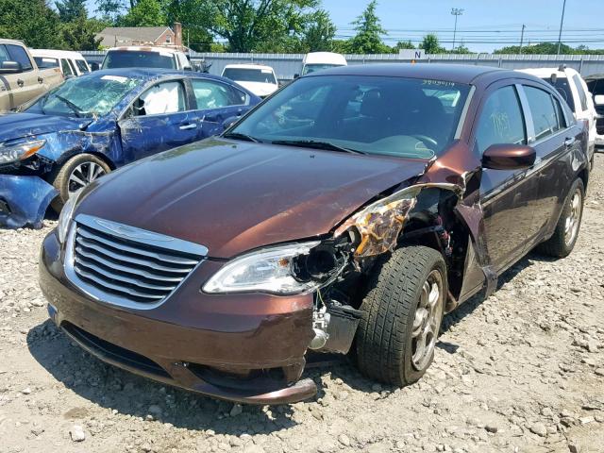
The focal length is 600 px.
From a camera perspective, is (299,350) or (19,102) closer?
(299,350)

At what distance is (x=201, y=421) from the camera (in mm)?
2938

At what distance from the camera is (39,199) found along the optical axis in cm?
591

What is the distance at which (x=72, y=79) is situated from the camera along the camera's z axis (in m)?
7.49

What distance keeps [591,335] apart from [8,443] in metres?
3.68

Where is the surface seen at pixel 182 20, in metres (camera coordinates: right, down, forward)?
(-10.93, -18.87, 54.78)

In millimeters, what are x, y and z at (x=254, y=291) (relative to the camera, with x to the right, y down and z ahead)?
(-209, 284, 2631)

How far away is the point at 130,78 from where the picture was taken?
712 cm

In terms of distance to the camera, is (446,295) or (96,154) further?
(96,154)

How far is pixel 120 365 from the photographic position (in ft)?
9.33

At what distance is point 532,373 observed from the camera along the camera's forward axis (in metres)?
3.65

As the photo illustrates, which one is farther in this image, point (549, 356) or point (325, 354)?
point (549, 356)

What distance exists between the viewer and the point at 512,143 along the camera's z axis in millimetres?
4215

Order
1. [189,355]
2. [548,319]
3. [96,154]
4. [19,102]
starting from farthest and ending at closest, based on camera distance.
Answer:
[19,102], [96,154], [548,319], [189,355]

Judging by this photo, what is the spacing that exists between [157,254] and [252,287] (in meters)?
0.48

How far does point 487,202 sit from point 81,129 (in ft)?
14.5

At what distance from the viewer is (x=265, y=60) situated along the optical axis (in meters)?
33.2

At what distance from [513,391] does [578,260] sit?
9.56ft

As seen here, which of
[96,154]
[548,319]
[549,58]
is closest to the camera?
[548,319]

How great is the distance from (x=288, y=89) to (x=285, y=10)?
2033 inches

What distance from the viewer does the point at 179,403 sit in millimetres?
3068

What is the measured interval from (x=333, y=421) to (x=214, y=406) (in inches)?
24.0

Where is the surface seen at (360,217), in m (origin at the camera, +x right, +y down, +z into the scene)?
(0.29, -0.04, 2.92)
